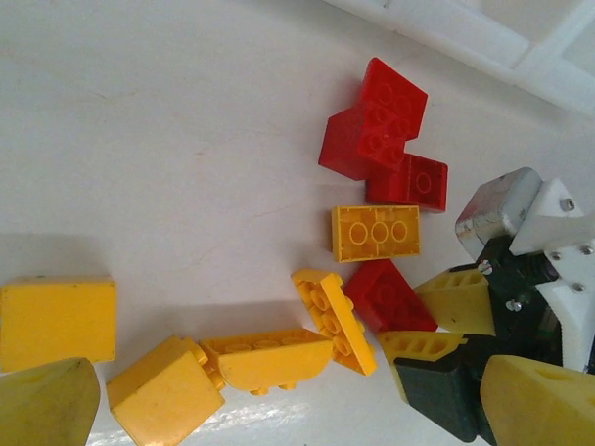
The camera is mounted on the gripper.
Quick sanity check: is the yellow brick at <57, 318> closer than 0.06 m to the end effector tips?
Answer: no
